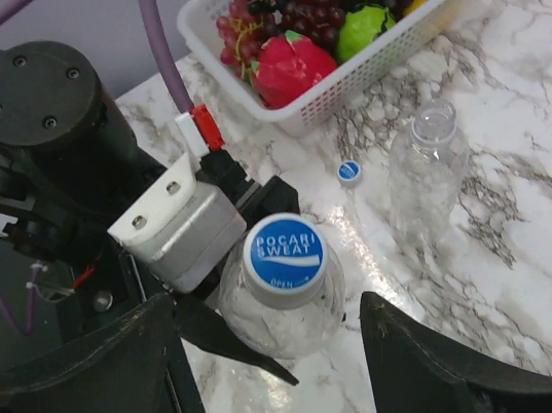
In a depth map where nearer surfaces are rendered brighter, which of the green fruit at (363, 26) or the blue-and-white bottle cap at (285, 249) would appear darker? The green fruit.
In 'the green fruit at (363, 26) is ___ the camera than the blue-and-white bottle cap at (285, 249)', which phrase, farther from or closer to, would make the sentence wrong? Closer to.
